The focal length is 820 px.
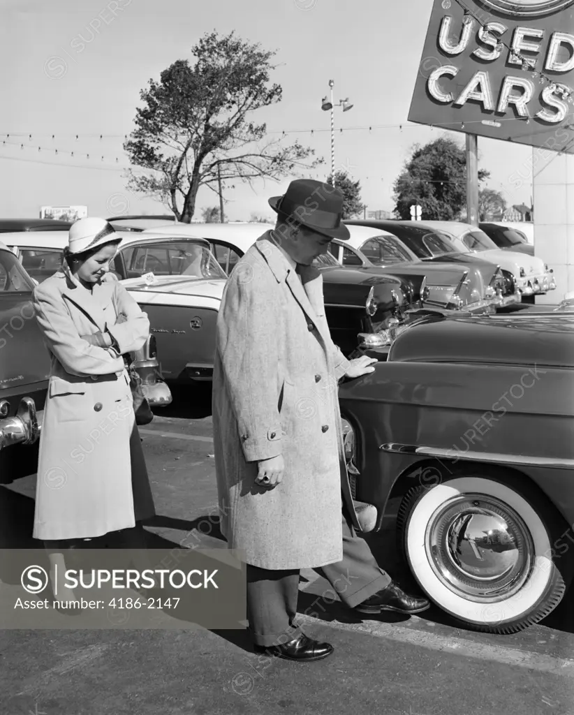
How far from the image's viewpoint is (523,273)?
14484 millimetres

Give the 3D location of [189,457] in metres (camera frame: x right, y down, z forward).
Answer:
(-0.74, 0.76, 6.23)

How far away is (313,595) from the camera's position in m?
3.82

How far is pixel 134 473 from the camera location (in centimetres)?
373

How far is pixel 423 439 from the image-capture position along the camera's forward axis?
337cm

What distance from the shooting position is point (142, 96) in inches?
995

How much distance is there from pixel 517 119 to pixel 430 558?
1579 centimetres

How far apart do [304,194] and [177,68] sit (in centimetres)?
2312

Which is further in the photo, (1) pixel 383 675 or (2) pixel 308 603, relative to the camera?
(2) pixel 308 603

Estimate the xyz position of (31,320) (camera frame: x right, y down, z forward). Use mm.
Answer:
(-1637, -235, 5281)

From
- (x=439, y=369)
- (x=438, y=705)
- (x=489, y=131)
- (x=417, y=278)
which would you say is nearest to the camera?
(x=438, y=705)

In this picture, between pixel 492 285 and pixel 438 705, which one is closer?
pixel 438 705

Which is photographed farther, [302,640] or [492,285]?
[492,285]

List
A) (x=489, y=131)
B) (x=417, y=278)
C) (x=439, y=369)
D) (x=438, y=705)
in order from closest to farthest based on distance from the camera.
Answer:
(x=438, y=705)
(x=439, y=369)
(x=417, y=278)
(x=489, y=131)

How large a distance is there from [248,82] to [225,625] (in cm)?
2328

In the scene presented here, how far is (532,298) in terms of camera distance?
1759cm

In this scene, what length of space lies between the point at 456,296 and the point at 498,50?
393 inches

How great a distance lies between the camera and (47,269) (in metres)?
8.52

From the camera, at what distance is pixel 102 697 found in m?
2.96

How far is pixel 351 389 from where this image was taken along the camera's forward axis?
355 cm

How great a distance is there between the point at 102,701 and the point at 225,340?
4.46 feet

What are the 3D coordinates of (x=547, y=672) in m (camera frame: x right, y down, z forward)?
(0.97, 1.17, 3.05)

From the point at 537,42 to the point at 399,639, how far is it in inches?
627
